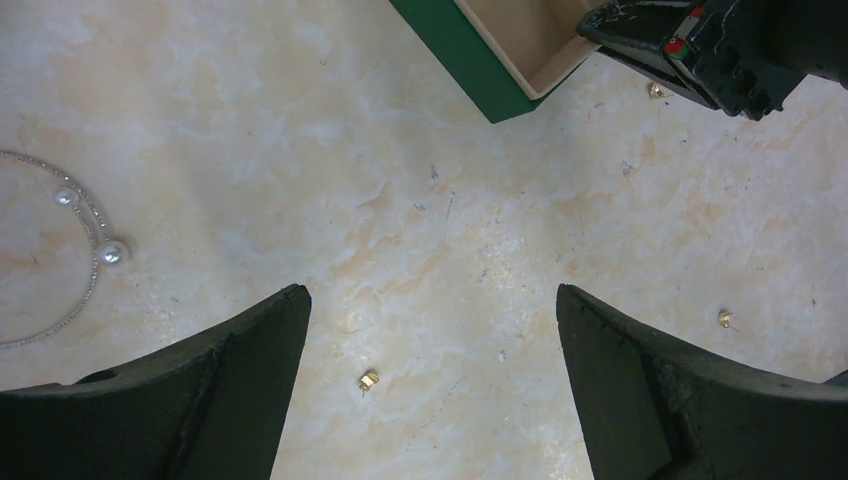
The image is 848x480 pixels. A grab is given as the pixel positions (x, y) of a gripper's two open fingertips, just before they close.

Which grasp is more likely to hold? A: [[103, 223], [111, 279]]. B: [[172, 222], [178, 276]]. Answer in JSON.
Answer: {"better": "A", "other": "misses"}

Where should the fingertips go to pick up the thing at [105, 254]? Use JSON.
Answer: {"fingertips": [[113, 223], [117, 278]]}

